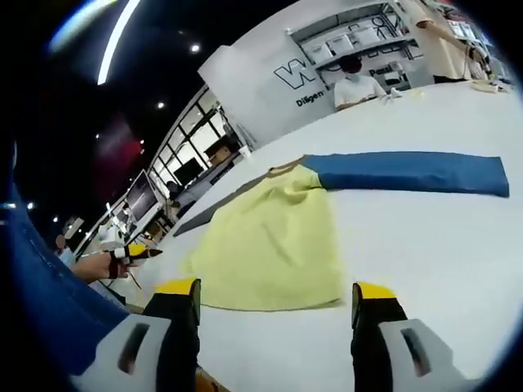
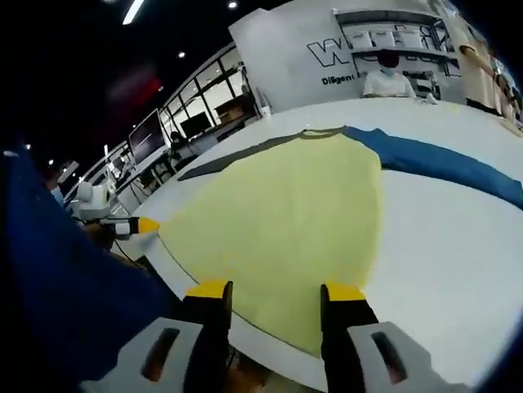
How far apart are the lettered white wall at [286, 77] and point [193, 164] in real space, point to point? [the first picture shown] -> 2.29 meters
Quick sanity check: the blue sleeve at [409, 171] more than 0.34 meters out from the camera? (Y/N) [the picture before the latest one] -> N
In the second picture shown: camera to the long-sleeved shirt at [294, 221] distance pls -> 0.19 meters
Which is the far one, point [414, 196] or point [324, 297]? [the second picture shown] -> Point [414, 196]
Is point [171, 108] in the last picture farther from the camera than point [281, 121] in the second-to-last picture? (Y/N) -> Y
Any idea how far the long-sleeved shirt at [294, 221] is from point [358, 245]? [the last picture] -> 0.08 meters
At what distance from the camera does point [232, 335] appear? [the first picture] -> 0.15 meters
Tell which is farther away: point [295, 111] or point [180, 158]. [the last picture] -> Point [180, 158]
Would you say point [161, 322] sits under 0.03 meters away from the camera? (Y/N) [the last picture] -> N
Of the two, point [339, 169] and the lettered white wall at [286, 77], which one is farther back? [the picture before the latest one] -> The lettered white wall at [286, 77]
